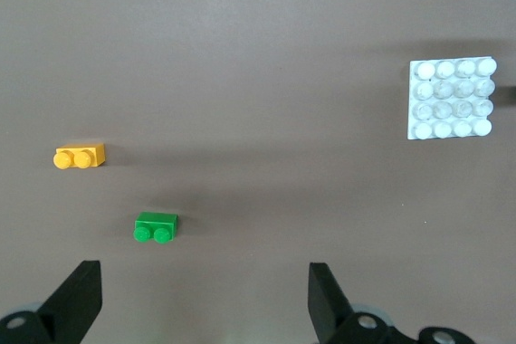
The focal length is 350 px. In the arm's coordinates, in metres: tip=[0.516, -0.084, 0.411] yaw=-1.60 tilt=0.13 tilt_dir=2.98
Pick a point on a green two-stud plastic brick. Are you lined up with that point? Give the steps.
Green two-stud plastic brick: pixel (158, 227)
Spot straight below the gripper: (227, 119)
Error right in the image ≈ -0.112 m
Error up in the image ≈ -0.167 m
Image right, in the arm's axes = (cos(yaw), sin(yaw)) = (cos(-1.60), sin(-1.60)) = (-0.029, -1.000)
Image up, in the arm's axes = (-sin(yaw), cos(yaw)) = (1.000, -0.029)
Move = error right * image right + error up * image up = -0.112 * (-0.029, -1.000) + (-0.167) * (1.000, -0.029) = (-0.164, 0.117) m
Target = tip + move = (0.516, -0.084) + (-0.164, 0.117) = (0.352, 0.033) m
Length of the move = sqrt((-0.164)^2 + 0.117^2) = 0.201 m
Lined up (within 0.02 m)? 0.201 >= 0.02, so no
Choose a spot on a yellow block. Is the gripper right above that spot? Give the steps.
Yellow block: pixel (82, 156)
Spot straight below the gripper: (227, 119)
Error right in the image ≈ -0.220 m
Error up in the image ≈ -0.044 m
Image right, in the arm's axes = (cos(yaw), sin(yaw)) = (cos(-1.60), sin(-1.60)) = (-0.029, -1.000)
Image up, in the arm's axes = (-sin(yaw), cos(yaw)) = (1.000, -0.029)
Move = error right * image right + error up * image up = -0.220 * (-0.029, -1.000) + (-0.044) * (1.000, -0.029) = (-0.038, 0.221) m
Target = tip + move = (0.516, -0.084) + (-0.038, 0.221) = (0.478, 0.137) m
Length of the move = sqrt((-0.038)^2 + 0.221^2) = 0.224 m
Lined up (within 0.02 m)? 0.224 >= 0.02, so no
